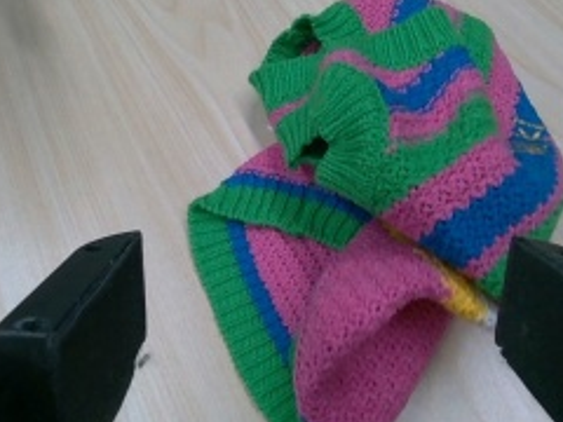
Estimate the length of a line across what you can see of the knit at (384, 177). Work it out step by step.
Physical span ≈ 16.6 cm
Edge pixels: (230, 354), (498, 47)
Span in the image = √((498 − 230)² + (354 − 47)²) = 408 px
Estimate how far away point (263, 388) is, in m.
0.190
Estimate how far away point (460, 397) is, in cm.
18.4
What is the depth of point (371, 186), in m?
0.162
